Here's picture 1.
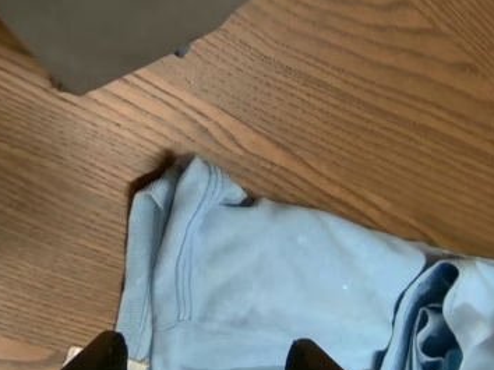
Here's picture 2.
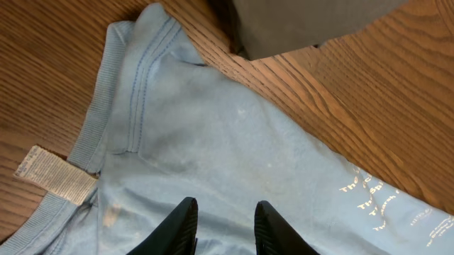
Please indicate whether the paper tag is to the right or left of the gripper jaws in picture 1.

left

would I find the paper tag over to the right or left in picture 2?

left

